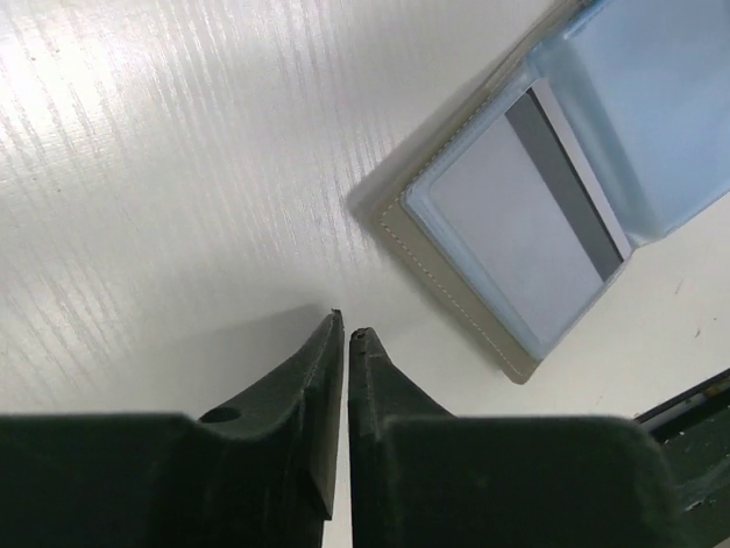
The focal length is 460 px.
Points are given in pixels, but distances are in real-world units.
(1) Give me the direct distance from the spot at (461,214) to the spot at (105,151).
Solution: Roughly 10.9 cm.
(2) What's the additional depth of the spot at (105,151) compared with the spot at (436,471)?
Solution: Roughly 9.0 cm.
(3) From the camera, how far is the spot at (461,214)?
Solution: Roughly 15.5 cm.
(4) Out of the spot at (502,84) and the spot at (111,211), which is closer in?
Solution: The spot at (111,211).
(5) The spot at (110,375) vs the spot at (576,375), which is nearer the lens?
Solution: The spot at (110,375).
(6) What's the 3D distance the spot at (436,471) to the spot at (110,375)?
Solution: Roughly 13.9 cm.
